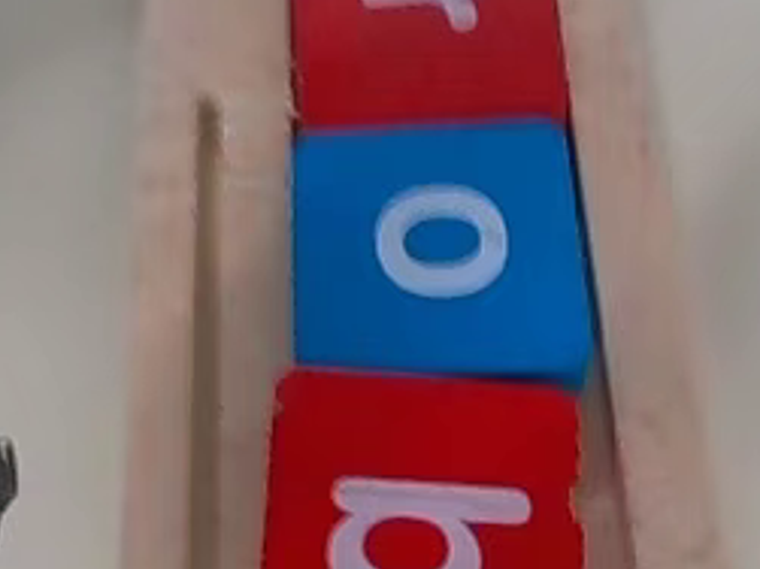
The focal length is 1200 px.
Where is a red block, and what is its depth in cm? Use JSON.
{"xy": [425, 537], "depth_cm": 12.3}
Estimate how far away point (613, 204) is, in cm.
15.1
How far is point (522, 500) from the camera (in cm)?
12.4
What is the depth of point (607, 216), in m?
0.150
